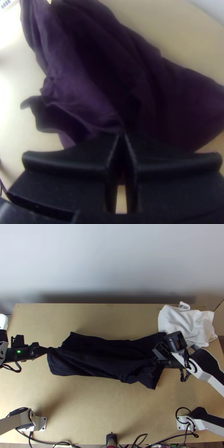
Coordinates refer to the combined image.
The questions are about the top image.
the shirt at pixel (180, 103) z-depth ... 198 millimeters
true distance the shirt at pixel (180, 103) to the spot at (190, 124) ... 36 millimeters
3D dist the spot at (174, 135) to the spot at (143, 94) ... 76 millimeters
